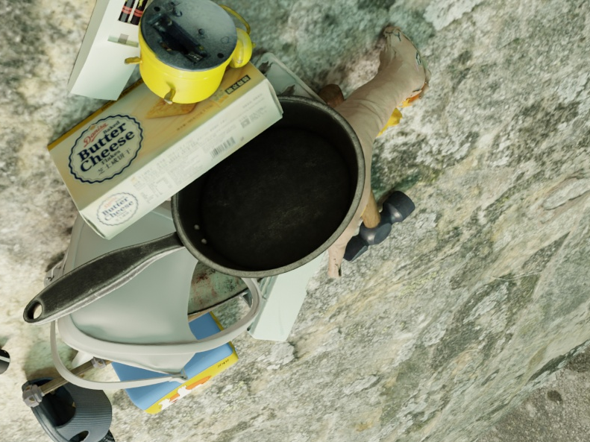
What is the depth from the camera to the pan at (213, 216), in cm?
65.2
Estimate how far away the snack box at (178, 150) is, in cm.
65.4
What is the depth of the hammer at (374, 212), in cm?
90.7
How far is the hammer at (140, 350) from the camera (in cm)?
86.3
